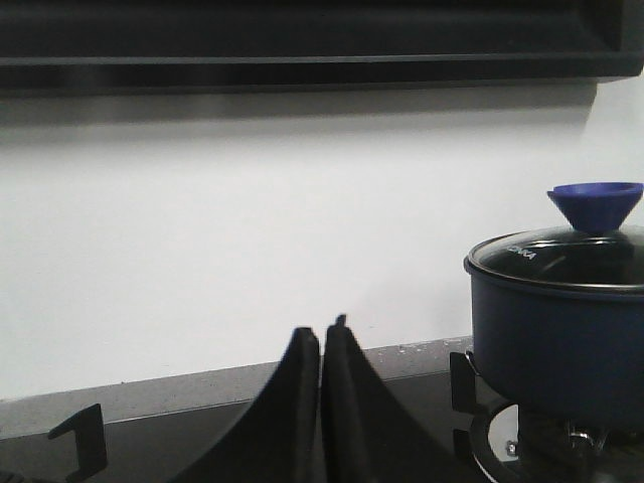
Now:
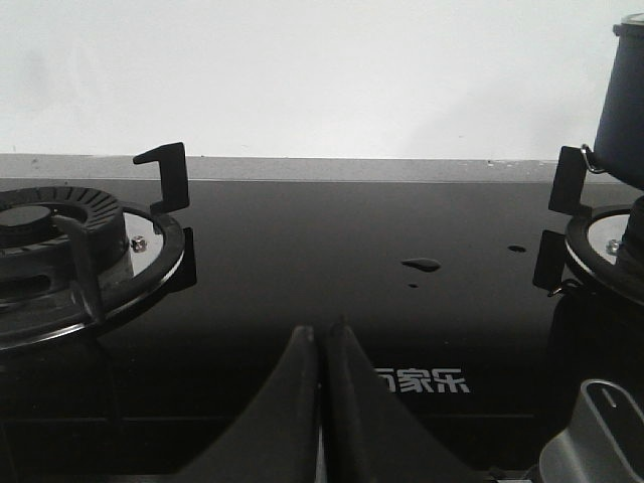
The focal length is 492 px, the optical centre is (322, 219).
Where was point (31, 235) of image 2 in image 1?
out of view
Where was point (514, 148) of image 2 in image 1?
[420, 330]
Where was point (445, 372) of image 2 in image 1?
out of view
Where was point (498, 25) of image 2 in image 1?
[384, 231]
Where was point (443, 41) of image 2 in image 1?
[340, 249]
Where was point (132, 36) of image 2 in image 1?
[49, 281]
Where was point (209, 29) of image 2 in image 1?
[126, 265]
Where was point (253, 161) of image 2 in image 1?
[175, 381]
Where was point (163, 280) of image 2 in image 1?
out of view
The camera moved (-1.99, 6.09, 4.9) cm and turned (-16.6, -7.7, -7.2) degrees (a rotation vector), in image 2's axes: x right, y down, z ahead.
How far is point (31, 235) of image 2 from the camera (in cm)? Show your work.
Match in image 1: out of view, so can't triangulate
Depth by eye ≈ 28.9 cm
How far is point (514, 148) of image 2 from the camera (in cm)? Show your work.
Match in image 1: (420, 330)
Lens distortion: small
With the camera's turn undone = (420, 330) rotated by (16.6, 7.7, 7.2) degrees = (482, 203)
Shift in y = 203 - 148 = 55 px
Pixels from centre = 203 - 219 = -16 px
Depth = (focal length * move down - pixels from centre * move ahead) / shift = (492 * 6.09 - (-16) * 4.9) / 55 = (2996.28 - (-78.4)) / 55 = 3074.68 / 55 = 55.9 cm
